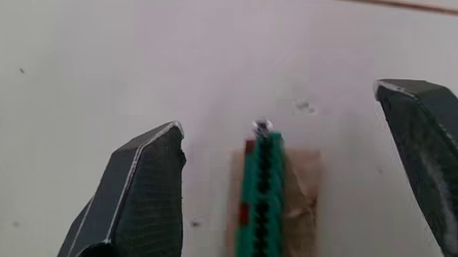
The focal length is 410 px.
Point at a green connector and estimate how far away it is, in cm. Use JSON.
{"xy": [261, 190], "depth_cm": 10.4}
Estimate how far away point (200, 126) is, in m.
0.129
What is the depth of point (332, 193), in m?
0.109
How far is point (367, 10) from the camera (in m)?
0.162
